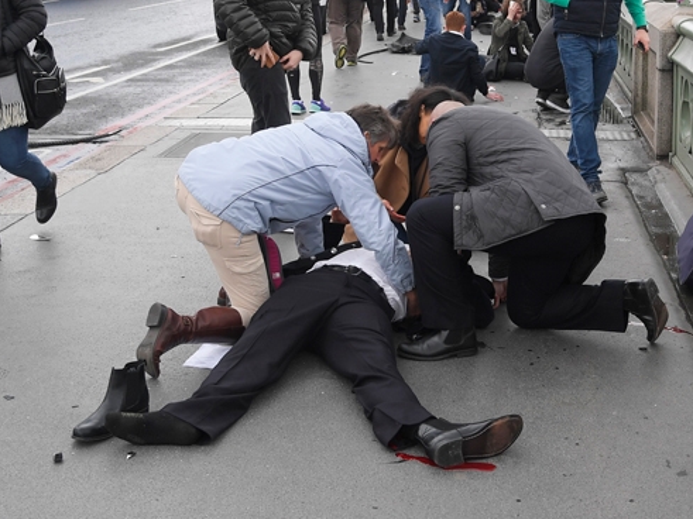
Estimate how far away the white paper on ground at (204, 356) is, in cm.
415.6
